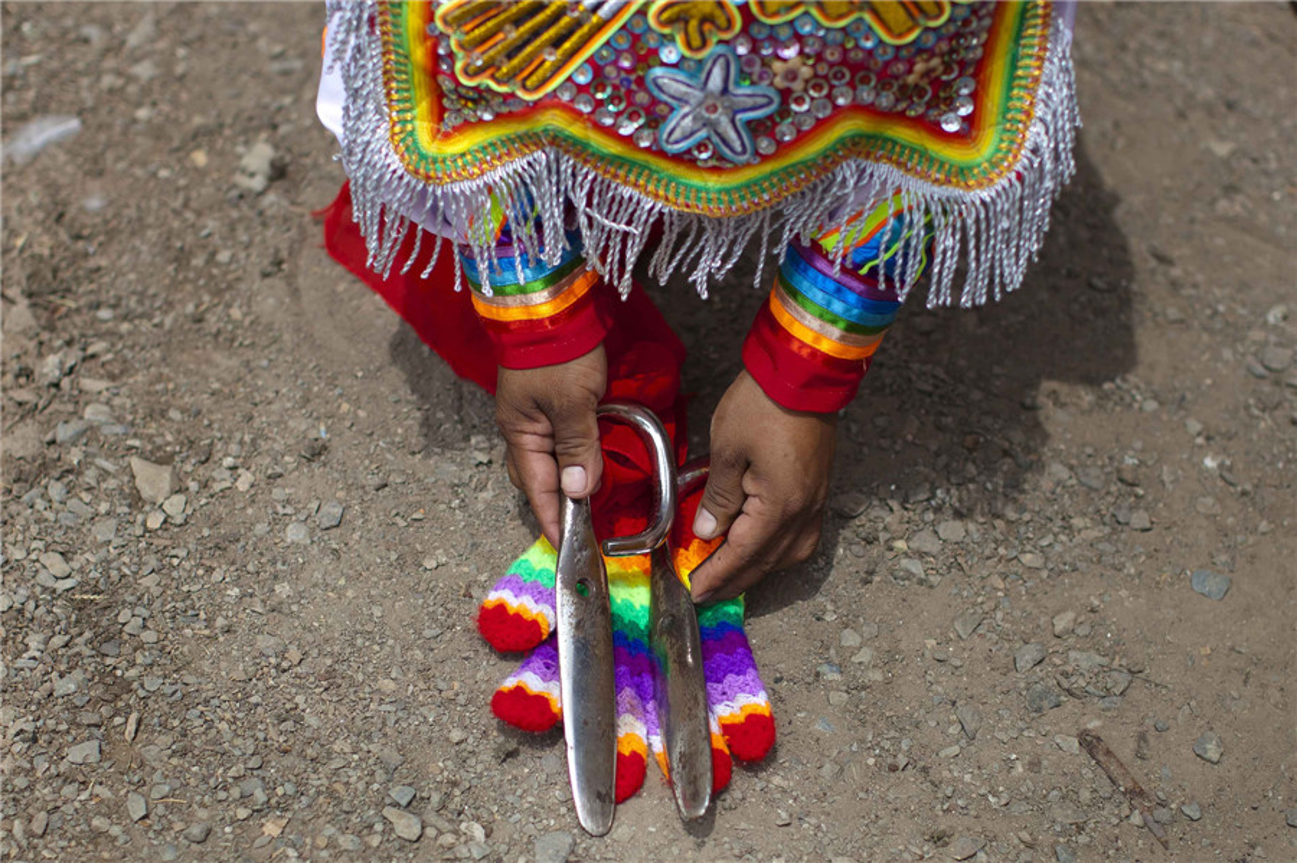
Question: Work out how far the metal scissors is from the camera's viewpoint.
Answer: 1006 mm

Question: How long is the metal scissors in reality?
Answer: 257 mm

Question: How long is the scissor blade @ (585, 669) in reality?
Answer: 200 mm

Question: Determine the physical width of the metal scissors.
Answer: 87 mm

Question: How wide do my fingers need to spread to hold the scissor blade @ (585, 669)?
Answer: 31 mm

